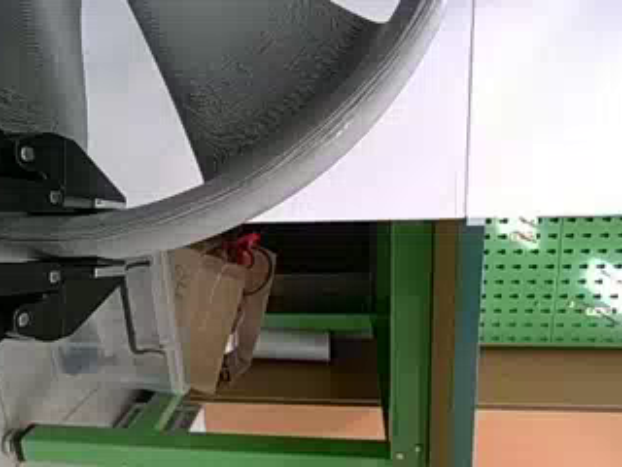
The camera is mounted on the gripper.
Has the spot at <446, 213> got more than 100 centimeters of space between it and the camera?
nope
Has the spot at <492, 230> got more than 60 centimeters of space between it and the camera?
yep
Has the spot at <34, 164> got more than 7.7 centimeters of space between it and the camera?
yep
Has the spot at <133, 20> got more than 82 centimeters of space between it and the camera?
nope
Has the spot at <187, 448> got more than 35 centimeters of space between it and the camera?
yep
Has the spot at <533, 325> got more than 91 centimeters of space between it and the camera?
yep
